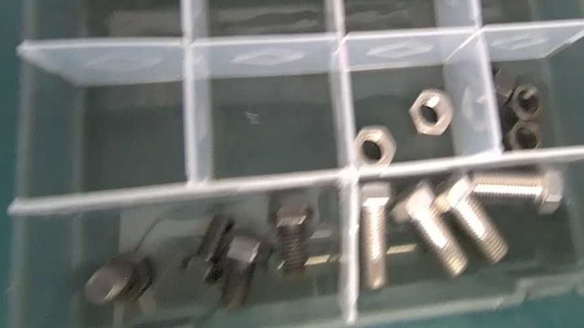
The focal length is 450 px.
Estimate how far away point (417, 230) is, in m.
0.25
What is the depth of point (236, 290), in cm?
22.9
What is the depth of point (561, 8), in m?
0.28
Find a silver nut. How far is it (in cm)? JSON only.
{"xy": [433, 108], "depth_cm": 27.6}
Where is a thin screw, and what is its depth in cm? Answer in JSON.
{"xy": [455, 199], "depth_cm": 24.7}
